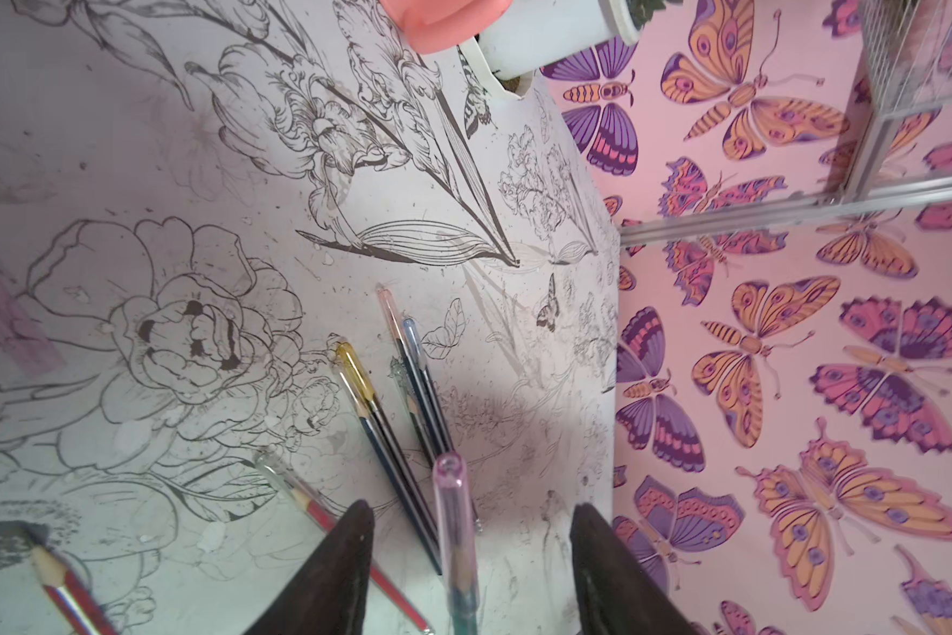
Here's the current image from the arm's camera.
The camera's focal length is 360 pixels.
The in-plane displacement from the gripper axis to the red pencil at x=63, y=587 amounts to 14.7 centimetres to the left and 5.1 centimetres down.
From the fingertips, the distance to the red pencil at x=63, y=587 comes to 15.5 centimetres.
